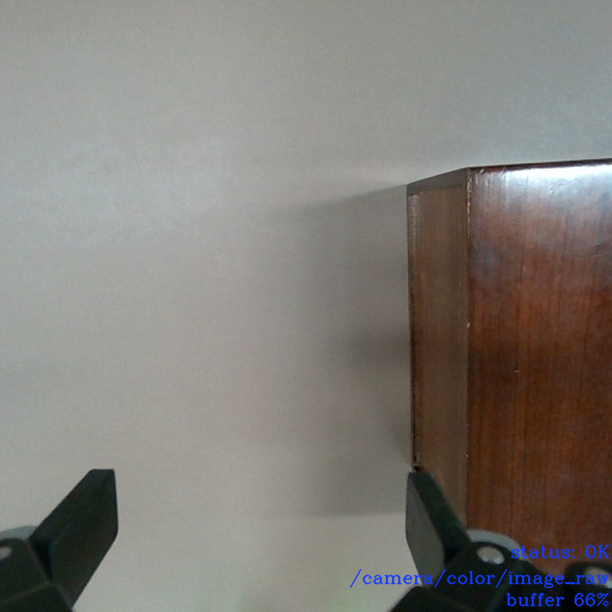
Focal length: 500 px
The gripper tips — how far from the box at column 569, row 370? 30.0cm
